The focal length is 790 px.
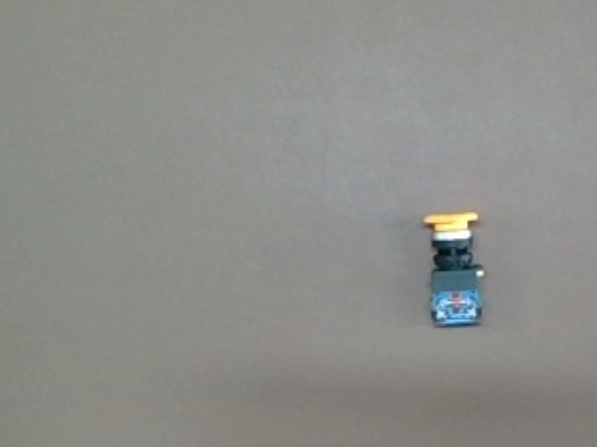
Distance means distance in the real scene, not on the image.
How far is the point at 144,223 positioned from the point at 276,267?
10.3 centimetres

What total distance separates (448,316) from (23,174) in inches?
13.08

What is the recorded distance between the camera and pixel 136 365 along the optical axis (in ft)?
2.015

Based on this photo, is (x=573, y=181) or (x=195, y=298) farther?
(x=195, y=298)

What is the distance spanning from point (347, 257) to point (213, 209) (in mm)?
105

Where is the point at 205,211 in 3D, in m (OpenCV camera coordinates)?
(-0.066, -0.007, 0.606)

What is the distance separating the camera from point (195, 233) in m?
0.607

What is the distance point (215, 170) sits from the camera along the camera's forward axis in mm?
605

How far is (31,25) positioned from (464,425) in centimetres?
43.4

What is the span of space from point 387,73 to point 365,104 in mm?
27

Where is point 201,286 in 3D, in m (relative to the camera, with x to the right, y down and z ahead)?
(-0.071, 0.048, 0.606)

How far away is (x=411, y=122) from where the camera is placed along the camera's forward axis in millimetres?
580

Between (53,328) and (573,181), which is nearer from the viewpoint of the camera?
(573,181)

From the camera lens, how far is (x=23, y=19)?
0.630 meters

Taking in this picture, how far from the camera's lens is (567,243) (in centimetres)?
55.9

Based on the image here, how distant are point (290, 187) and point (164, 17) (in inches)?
5.95

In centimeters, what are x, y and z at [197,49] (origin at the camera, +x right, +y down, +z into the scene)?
(-7.0, -12.4, 60.8)

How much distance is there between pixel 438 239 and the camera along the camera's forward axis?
554 millimetres

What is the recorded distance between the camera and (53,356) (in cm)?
62.5

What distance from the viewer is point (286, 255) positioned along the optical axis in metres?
0.595

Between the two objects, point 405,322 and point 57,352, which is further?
point 57,352
